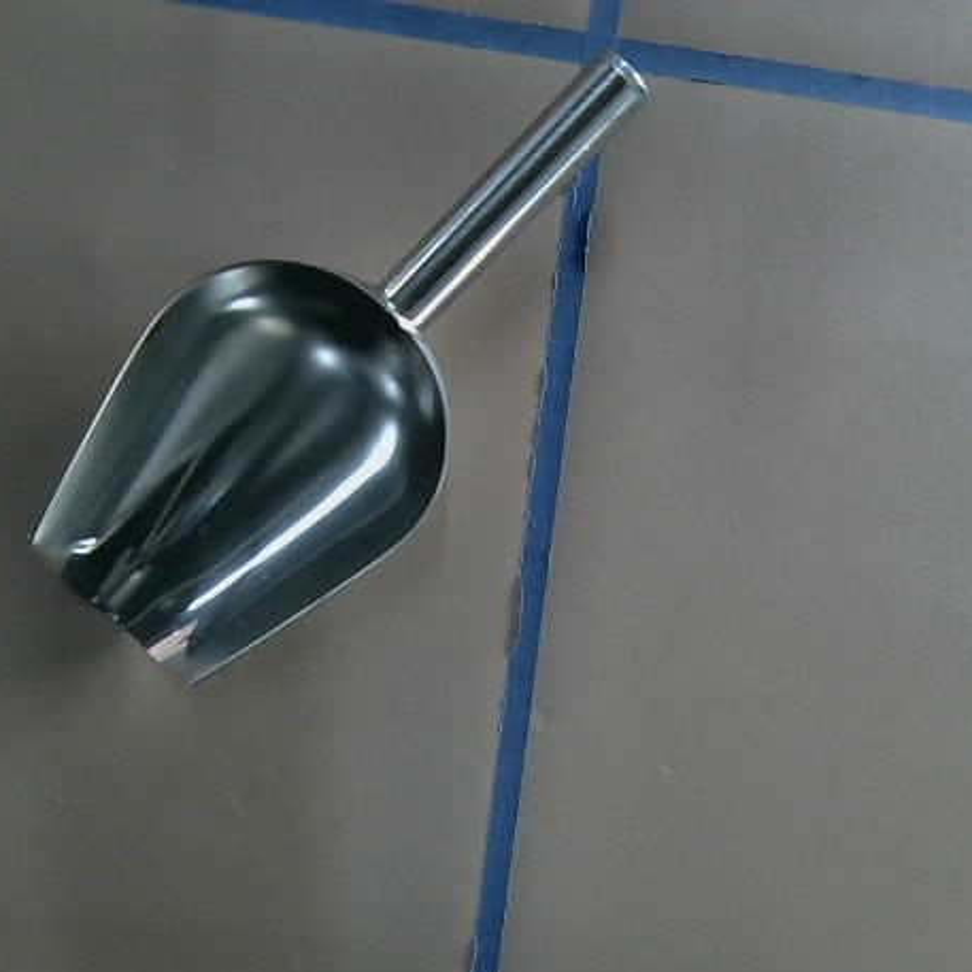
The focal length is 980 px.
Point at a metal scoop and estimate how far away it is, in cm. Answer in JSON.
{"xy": [260, 456], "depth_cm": 30.6}
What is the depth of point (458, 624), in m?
0.343
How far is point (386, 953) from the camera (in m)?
0.356
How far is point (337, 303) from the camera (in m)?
0.290
